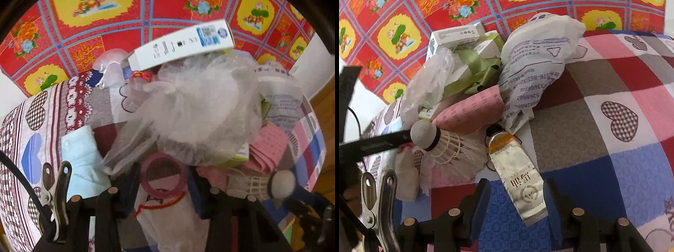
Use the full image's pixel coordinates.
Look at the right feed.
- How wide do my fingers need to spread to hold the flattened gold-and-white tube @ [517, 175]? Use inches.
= 1.5
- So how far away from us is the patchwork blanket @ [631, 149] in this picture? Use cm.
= 13.3
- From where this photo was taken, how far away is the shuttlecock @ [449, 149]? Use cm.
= 14.2
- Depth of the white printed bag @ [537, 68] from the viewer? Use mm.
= 138
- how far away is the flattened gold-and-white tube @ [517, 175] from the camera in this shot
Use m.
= 0.158
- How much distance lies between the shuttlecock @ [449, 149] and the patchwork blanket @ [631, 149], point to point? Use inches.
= 7.4
